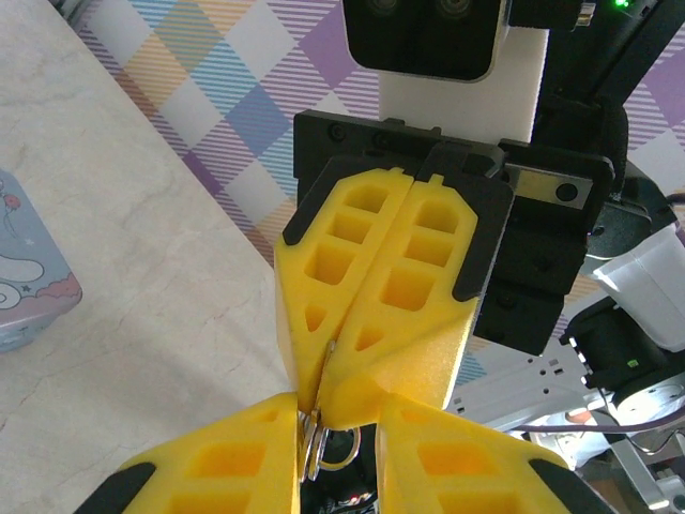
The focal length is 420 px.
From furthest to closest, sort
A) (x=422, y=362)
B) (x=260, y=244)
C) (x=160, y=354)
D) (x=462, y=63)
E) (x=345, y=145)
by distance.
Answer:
(x=260, y=244)
(x=160, y=354)
(x=345, y=145)
(x=462, y=63)
(x=422, y=362)

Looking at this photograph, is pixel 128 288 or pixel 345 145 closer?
pixel 345 145

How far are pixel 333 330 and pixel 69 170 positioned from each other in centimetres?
52.2

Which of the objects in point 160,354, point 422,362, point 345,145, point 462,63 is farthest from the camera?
point 160,354

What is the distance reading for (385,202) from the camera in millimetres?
108

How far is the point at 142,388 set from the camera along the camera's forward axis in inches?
16.25

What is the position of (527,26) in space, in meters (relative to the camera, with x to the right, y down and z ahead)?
(0.047, -0.057, 0.103)

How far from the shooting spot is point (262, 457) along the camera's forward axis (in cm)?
6.6

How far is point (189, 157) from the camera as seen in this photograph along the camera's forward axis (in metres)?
0.76

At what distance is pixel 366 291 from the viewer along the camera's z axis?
0.09 metres

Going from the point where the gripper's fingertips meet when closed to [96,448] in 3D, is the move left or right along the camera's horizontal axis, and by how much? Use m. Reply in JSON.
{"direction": "left", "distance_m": 0.202}

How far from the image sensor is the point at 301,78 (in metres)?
0.68

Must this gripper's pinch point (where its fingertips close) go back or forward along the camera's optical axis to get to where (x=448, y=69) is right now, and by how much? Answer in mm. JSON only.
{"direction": "forward", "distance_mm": 18}

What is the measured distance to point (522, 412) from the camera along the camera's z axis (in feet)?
1.36

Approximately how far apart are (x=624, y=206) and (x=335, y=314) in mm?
187

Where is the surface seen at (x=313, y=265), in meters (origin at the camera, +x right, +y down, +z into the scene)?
(-0.006, 0.002, 0.101)

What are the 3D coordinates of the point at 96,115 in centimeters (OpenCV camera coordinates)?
(-33.4, -20.0, 58.1)

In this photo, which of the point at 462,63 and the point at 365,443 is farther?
the point at 365,443

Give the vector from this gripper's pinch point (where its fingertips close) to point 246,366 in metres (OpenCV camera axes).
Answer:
(-0.117, 0.105, 0.451)

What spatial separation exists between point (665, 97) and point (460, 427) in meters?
0.71

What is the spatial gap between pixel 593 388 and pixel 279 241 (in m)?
0.40

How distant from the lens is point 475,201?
0.10 metres

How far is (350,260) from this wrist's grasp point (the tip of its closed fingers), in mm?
35

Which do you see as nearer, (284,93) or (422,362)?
(422,362)

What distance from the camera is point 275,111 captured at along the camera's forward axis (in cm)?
70.5

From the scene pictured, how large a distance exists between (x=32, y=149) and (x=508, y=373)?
57.2 centimetres

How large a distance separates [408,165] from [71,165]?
509 millimetres
